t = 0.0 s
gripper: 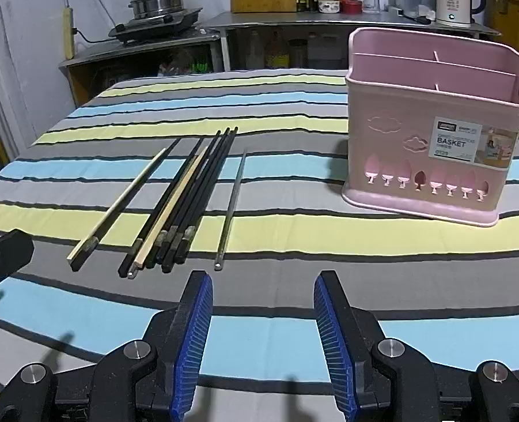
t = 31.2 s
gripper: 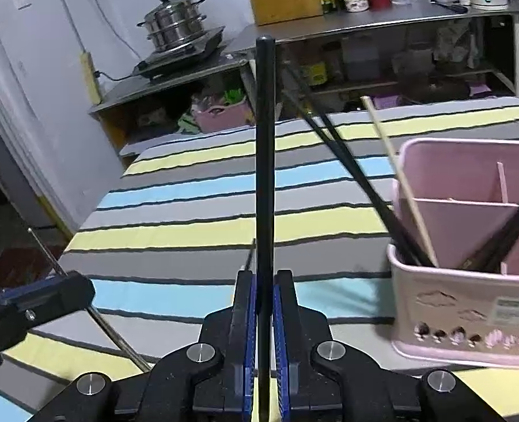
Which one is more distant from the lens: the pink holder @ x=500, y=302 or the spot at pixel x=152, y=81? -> the spot at pixel x=152, y=81
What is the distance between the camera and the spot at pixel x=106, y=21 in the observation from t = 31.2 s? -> roughly 143.8 cm
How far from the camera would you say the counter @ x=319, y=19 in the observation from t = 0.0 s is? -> roughly 116.6 cm
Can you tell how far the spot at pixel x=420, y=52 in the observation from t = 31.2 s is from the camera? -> roughly 130.6 cm
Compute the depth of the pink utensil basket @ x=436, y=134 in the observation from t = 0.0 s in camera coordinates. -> roughly 23.8 cm
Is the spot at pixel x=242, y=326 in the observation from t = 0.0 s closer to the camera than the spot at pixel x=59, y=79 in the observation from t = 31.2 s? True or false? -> true
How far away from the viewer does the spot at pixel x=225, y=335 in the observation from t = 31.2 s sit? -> roughly 8.8 cm
